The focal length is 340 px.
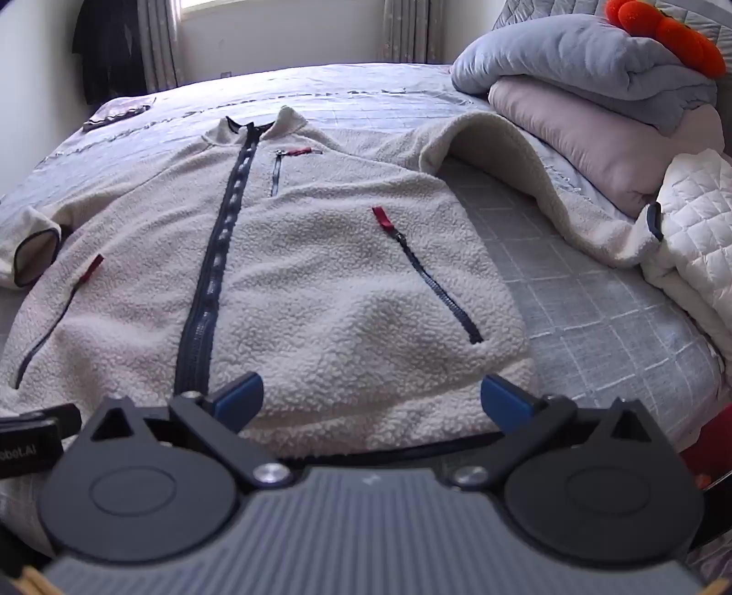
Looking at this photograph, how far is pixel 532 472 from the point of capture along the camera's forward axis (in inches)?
2.06

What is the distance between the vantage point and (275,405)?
182 millimetres

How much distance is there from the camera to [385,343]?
0.761ft

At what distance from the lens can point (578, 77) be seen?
0.453 m

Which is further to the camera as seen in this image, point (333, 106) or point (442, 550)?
point (333, 106)

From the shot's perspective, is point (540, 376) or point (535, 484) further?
point (540, 376)

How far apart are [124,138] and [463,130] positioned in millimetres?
920

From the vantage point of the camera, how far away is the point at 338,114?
70.8 cm

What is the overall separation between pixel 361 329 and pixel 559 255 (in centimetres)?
27.7

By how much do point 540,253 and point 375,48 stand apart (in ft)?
8.065

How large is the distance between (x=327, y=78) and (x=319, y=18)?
4.723 ft

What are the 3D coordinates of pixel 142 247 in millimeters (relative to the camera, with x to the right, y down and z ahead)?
(-261, -55, 325)

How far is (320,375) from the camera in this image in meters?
0.197

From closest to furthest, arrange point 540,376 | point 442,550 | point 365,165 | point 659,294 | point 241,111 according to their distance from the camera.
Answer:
point 442,550 → point 540,376 → point 659,294 → point 365,165 → point 241,111

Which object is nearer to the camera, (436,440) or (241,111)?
(436,440)

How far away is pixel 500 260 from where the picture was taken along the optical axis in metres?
0.349

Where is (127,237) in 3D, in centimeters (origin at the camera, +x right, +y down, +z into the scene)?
(-29.6, -7.1, 33.4)

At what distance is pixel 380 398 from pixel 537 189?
342mm

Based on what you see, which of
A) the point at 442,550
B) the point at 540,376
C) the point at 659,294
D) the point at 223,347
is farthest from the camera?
the point at 659,294

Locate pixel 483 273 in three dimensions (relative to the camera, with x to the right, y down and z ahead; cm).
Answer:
(10.3, -1.9, 29.6)

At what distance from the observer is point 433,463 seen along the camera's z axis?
19.1 cm

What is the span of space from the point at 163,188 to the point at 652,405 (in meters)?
0.673

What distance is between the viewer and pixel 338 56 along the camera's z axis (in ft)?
6.727
